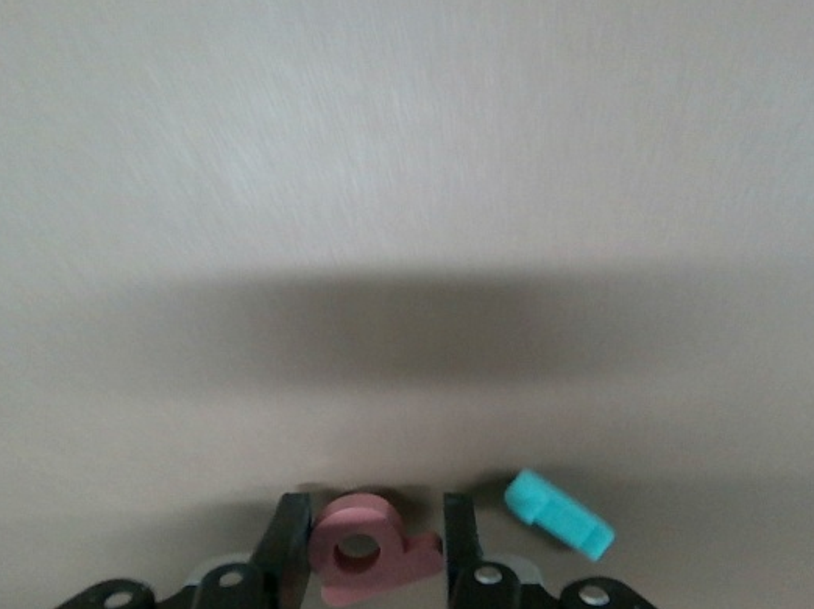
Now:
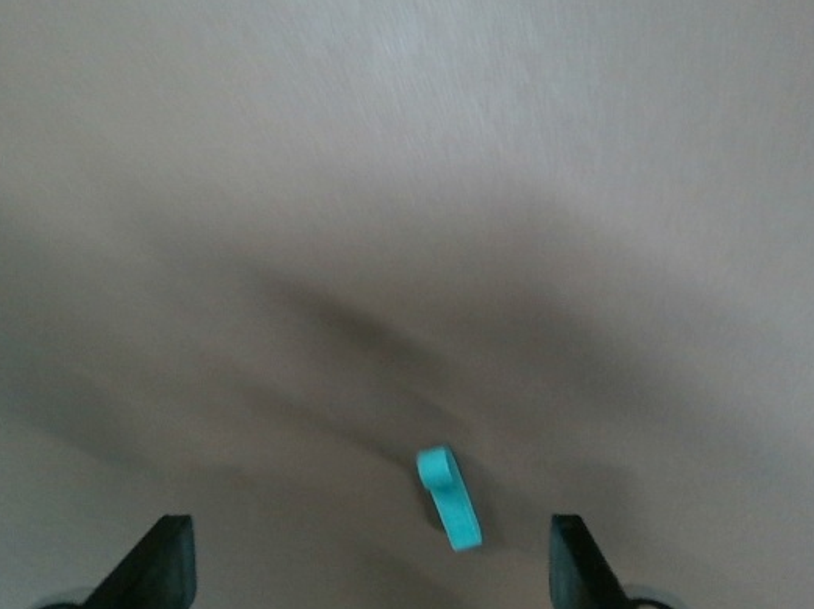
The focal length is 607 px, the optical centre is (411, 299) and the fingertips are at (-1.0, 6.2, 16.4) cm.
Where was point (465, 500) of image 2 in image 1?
[577, 509]
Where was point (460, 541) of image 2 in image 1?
[594, 550]
